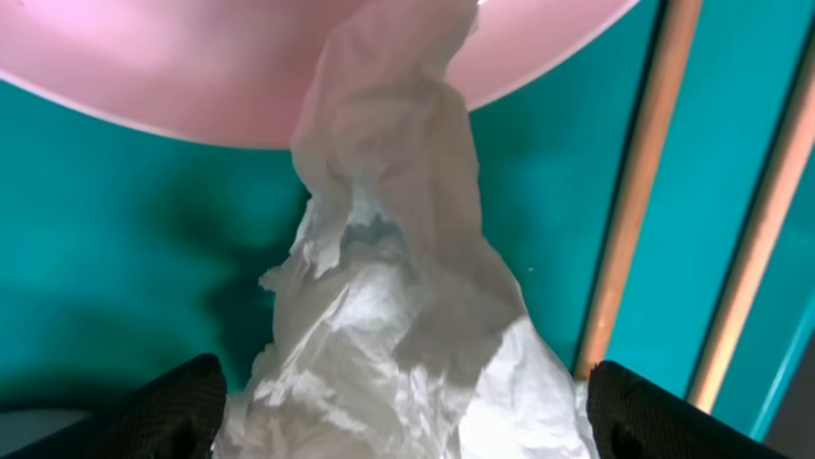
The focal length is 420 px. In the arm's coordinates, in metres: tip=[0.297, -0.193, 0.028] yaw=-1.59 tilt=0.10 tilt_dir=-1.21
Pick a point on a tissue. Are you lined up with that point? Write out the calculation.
Tissue: at (396, 344)
Spot straight below the gripper: (404, 377)
Offset right in the image ≈ -0.002 m
Offset up in the image ≈ 0.010 m
Image right, in the arm's axes = (cos(yaw), sin(yaw)) = (cos(-1.59), sin(-1.59)) = (-0.019, -1.000)
Image up, in the arm's axes = (-sin(yaw), cos(yaw)) = (1.000, -0.019)
Move = offset right * image right + offset up * image up = -0.002 * (-0.019, -1.000) + 0.010 * (1.000, -0.019) = (0.010, 0.002) m
Goal = tip + move = (0.297, -0.193) + (0.010, 0.002) = (0.307, -0.191) m
Length of the move = sqrt(0.010^2 + 0.002^2) = 0.010 m
Lined up (within 0.02 m)? 0.010 < 0.02, so yes
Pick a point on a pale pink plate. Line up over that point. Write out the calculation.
Pale pink plate: at (192, 64)
Spot straight below the gripper: (404, 377)
Offset right in the image ≈ -0.043 m
Offset up in the image ≈ 0.066 m
Image right, in the arm's axes = (cos(yaw), sin(yaw)) = (cos(-1.59), sin(-1.59)) = (-0.019, -1.000)
Image up, in the arm's axes = (-sin(yaw), cos(yaw)) = (1.000, -0.019)
Move = offset right * image right + offset up * image up = -0.043 * (-0.019, -1.000) + 0.066 * (1.000, -0.019) = (0.067, 0.042) m
Goal = tip + move = (0.297, -0.193) + (0.067, 0.042) = (0.364, -0.151) m
Length of the move = sqrt(0.067^2 + 0.042^2) = 0.079 m
Lined up already (within 0.02 m)? 0.079 >= 0.02, so no
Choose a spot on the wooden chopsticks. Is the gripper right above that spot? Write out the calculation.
Wooden chopsticks: at (637, 205)
Spot straight below the gripper: (404, 377)
Offset right in the image ≈ 0.065 m
Offset up in the image ≈ 0.030 m
Image right, in the arm's axes = (cos(yaw), sin(yaw)) = (cos(-1.59), sin(-1.59)) = (-0.019, -1.000)
Image up, in the arm's axes = (-sin(yaw), cos(yaw)) = (1.000, -0.019)
Move = offset right * image right + offset up * image up = 0.065 * (-0.019, -1.000) + 0.030 * (1.000, -0.019) = (0.029, -0.066) m
Goal = tip + move = (0.297, -0.193) + (0.029, -0.066) = (0.326, -0.259) m
Length of the move = sqrt(0.029^2 + (-0.066)^2) = 0.072 m
Lined up (within 0.02 m)? 0.072 >= 0.02, so no
